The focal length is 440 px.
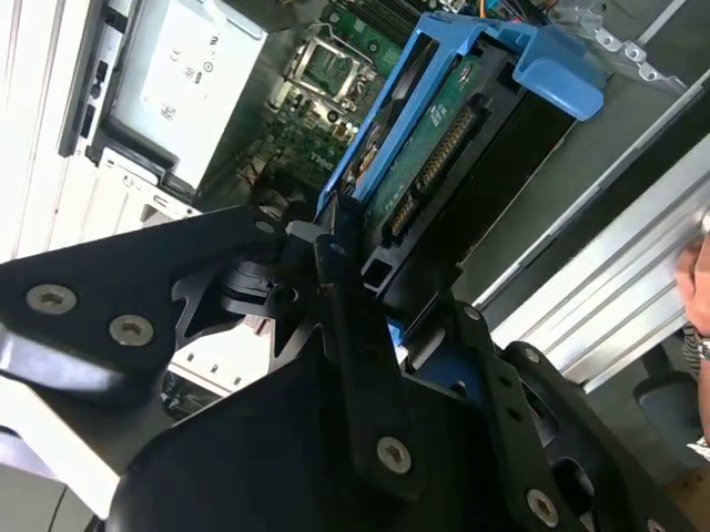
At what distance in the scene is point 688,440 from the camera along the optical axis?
66.7cm

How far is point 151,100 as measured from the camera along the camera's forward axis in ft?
1.015

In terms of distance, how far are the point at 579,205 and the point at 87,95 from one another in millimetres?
349

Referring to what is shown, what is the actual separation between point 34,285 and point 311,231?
0.227 ft

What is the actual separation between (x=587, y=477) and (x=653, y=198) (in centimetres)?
47.2

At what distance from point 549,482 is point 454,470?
0.016m

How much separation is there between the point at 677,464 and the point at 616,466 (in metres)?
2.344

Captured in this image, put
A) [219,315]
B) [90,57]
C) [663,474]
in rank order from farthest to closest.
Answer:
1. [663,474]
2. [90,57]
3. [219,315]

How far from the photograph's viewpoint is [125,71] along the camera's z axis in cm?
30.0

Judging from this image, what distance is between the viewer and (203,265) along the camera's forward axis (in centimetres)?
8.9

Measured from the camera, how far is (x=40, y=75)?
47.3cm

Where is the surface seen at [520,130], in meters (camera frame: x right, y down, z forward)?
(0.042, -0.034, 0.110)

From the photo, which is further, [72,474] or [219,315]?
[219,315]

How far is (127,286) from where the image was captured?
0.075 meters

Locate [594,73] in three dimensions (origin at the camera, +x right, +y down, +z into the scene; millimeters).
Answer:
(57, -45, 104)

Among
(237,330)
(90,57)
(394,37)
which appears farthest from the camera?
(237,330)

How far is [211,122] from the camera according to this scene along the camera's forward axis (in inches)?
12.34

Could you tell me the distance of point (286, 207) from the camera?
1.273 ft

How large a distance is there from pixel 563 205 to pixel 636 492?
271mm

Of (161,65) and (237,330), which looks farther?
(237,330)

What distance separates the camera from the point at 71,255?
75 mm

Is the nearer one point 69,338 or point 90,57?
point 69,338

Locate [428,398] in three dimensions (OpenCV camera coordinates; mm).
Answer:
(15, 26, 86)
